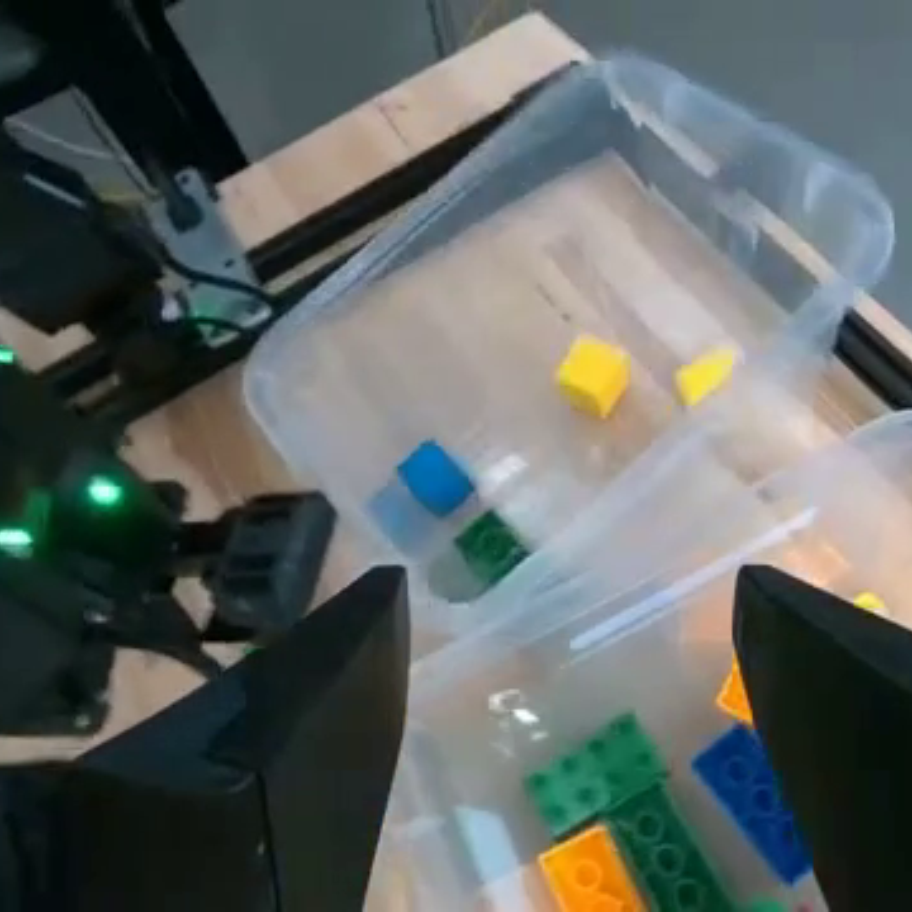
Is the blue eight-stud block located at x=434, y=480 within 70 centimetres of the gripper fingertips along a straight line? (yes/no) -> yes
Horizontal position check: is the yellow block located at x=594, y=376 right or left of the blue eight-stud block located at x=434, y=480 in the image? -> right
